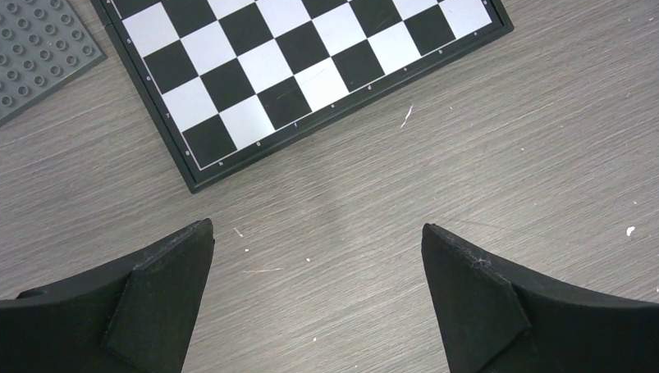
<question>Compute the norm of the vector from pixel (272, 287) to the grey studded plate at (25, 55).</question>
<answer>roughly 11.6 in</answer>
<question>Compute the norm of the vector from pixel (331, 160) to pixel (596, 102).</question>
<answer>roughly 10.2 in</answer>
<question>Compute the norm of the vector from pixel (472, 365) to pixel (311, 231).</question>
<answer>roughly 9.0 in</answer>
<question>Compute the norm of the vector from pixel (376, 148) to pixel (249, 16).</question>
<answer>roughly 6.2 in</answer>
